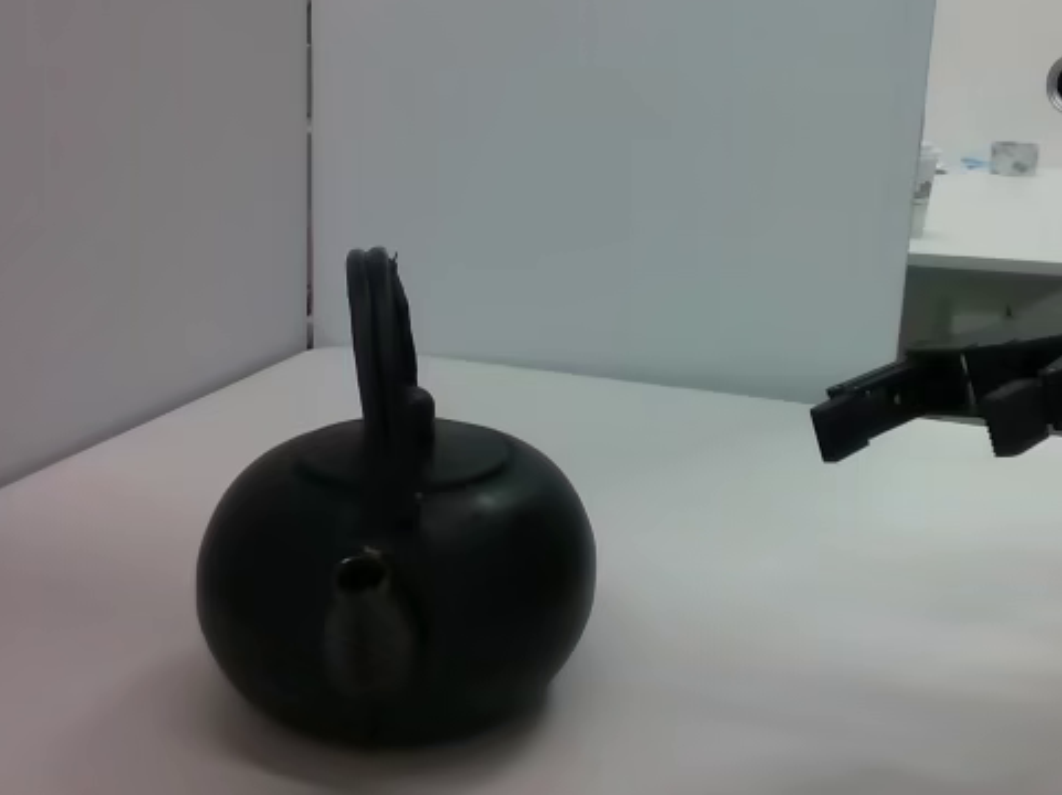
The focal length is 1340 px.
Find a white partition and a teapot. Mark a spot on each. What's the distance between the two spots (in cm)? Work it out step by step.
White partition: at (636, 76), depth ≈ 84.9 cm
Teapot: at (394, 592), depth ≈ 36.9 cm
Difference across the image ≈ 23.6 cm
Depth difference = 84.9 - 36.9 = 48.0 cm
Distance = √(difference across the image² + depth difference²) = √(23.6² + 48.0²) = 53.5 cm
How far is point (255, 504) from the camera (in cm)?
43.6
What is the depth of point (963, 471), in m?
0.746
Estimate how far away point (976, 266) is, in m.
1.800
